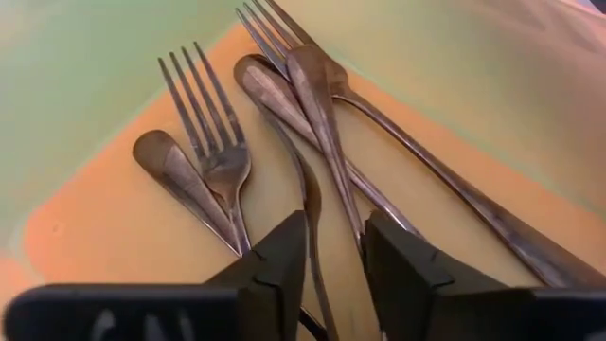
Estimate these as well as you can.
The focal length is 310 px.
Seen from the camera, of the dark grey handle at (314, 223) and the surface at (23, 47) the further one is the surface at (23, 47).
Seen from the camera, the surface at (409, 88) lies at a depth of 15.6 centimetres.
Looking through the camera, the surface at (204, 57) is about 16.3 centimetres away.
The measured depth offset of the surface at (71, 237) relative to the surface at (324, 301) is 2.1 centimetres.
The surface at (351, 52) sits 16.4 centimetres from the camera.
